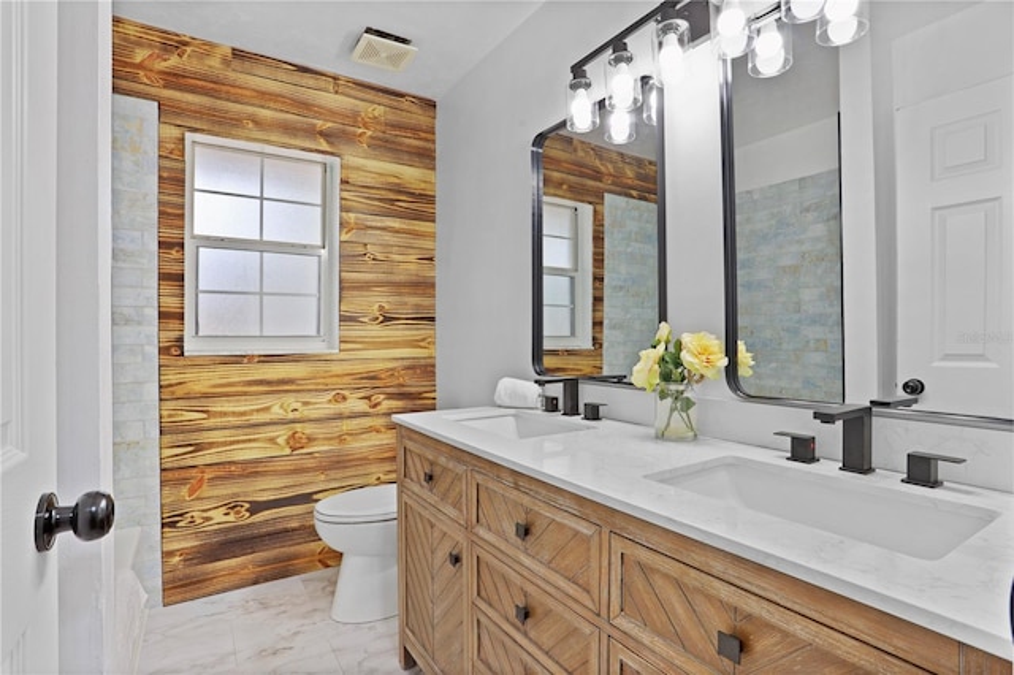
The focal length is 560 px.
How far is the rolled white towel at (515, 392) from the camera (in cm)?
219.3
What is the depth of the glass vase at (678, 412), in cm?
150.6
